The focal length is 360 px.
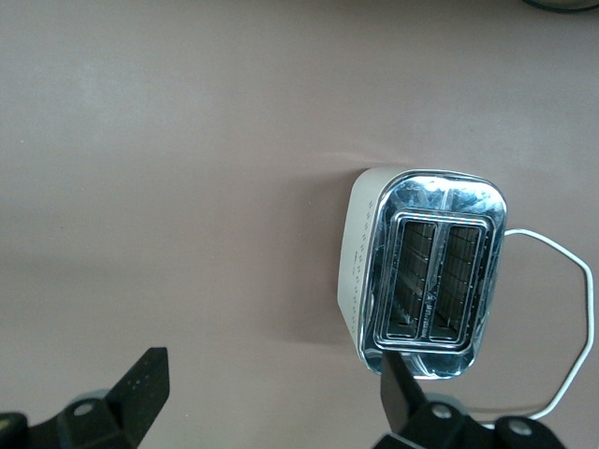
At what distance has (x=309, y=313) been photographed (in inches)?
23.61

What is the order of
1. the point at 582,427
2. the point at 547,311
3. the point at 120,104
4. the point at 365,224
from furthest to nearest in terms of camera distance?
1. the point at 582,427
2. the point at 547,311
3. the point at 120,104
4. the point at 365,224

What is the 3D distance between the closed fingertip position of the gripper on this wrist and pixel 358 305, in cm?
27.4

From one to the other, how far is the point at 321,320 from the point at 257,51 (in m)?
0.428

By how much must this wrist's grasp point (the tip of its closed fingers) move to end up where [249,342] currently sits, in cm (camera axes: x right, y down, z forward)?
(-7.7, 13.5, 43.8)

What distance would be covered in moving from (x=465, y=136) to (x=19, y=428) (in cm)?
60.3

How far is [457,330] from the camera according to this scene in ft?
1.442

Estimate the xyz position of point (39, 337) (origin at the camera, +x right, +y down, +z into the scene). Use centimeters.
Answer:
(-42.2, 17.9, 57.6)

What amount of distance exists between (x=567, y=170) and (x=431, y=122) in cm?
24.4

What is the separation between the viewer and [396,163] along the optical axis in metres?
0.563

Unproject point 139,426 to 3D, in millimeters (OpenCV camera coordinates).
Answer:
(-58, 72, 129)

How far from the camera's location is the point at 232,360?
606mm

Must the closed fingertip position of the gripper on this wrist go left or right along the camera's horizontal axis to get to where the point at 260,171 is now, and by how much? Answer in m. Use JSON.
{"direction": "left", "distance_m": 0.052}

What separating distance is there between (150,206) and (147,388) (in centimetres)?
46.4

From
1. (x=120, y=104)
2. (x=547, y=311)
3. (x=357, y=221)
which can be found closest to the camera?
(x=357, y=221)

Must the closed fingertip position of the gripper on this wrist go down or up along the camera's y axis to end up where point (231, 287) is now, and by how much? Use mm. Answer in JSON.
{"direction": "down", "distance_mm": 39}

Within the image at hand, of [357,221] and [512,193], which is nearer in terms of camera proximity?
[357,221]

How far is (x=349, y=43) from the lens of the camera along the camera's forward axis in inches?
20.69

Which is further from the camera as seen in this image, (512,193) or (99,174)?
(512,193)

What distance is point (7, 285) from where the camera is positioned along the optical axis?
0.557m

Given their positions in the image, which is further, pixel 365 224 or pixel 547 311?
pixel 547 311

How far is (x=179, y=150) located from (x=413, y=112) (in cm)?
35.7

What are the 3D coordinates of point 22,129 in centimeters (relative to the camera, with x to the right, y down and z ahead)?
(-40.2, -13.9, 51.7)

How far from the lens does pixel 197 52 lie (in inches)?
20.25

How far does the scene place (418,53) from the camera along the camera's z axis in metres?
0.535

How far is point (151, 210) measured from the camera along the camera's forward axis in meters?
0.551

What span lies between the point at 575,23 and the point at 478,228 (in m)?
0.397
